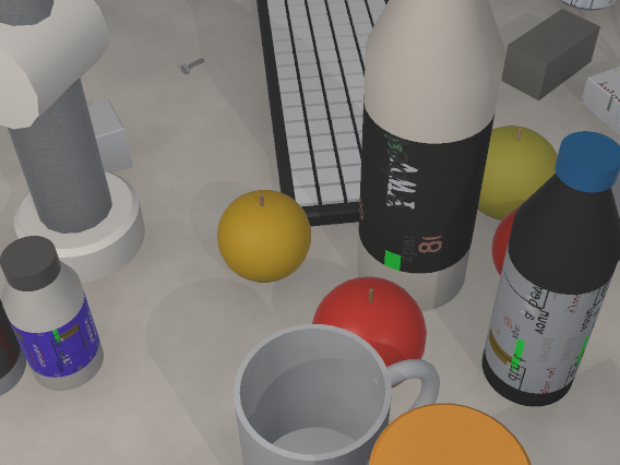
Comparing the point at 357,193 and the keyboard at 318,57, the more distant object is the keyboard at 318,57.
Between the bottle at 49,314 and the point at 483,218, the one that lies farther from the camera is the point at 483,218.
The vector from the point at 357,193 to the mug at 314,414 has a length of one hundred eighty-seven millimetres.
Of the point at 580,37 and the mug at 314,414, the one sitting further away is the point at 580,37.
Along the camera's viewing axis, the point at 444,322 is five hundred sixty-one millimetres out.
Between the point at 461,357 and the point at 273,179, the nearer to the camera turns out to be the point at 461,357.
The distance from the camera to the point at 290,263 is five hundred fifty-eight millimetres.
